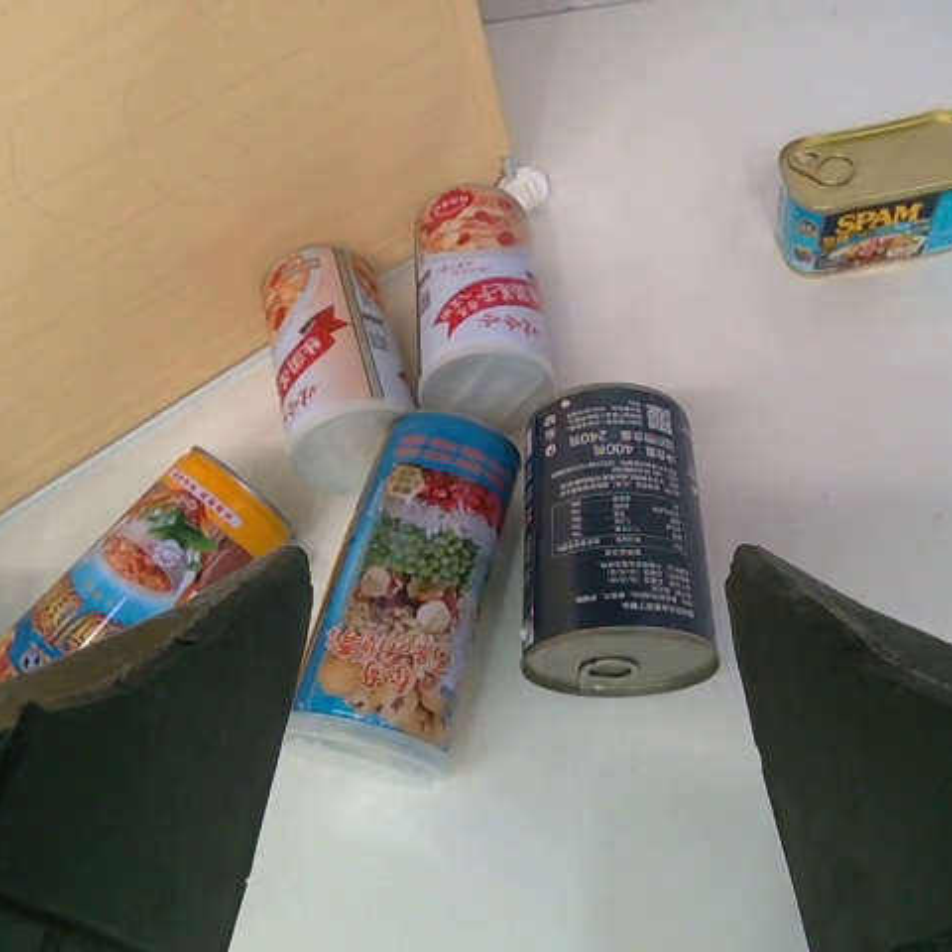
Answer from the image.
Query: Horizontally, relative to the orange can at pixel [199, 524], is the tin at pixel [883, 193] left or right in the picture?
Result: Right
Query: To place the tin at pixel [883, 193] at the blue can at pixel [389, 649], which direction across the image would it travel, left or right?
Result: Left
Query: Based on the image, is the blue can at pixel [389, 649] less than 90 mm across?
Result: Yes
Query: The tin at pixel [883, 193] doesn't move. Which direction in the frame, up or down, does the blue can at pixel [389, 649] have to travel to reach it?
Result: Up
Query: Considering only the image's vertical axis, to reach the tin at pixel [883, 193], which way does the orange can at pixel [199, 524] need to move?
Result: Up
